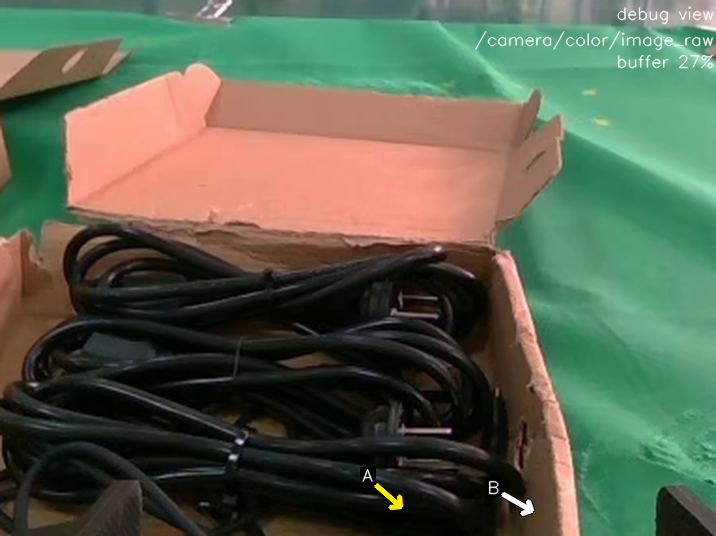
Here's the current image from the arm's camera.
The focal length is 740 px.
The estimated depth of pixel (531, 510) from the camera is 24.5 centimetres.
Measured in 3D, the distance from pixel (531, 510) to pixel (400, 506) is 4.3 centimetres.
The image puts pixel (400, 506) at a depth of 25.1 centimetres.
